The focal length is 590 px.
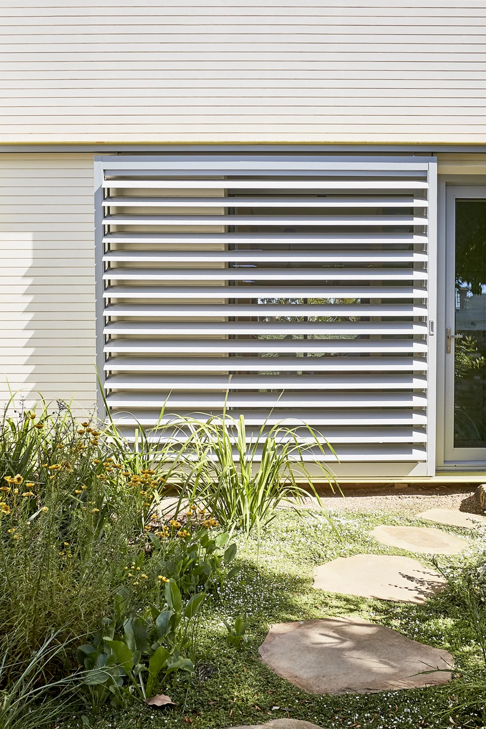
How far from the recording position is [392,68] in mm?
5119

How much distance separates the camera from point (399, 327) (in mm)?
4636

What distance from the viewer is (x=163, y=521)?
2.77 m

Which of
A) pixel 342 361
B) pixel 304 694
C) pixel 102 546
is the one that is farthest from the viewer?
pixel 342 361

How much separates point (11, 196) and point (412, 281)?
11.1 feet

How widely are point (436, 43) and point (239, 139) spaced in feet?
6.59

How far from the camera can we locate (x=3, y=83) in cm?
534

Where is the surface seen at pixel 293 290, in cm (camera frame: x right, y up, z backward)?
(41, 58, -471)

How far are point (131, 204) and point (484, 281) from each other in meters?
3.01

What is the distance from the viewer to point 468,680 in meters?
1.64

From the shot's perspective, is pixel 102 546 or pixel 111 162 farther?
pixel 111 162

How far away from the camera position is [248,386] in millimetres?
4665

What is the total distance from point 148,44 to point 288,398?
3.26m

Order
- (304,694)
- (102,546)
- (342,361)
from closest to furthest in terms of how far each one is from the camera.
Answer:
(304,694)
(102,546)
(342,361)

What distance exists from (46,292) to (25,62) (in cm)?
200

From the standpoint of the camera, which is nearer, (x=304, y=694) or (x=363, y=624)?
(x=304, y=694)

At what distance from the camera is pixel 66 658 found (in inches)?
66.8

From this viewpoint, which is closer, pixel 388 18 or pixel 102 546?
pixel 102 546

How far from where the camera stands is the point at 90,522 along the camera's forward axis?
7.26 ft

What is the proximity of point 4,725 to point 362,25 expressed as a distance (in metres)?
5.54

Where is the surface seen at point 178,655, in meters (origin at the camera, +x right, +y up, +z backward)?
(-0.19, -0.87, -1.73)

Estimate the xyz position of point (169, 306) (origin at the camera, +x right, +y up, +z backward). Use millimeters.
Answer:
(-585, 460, -4814)

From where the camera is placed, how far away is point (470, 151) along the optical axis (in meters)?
4.66
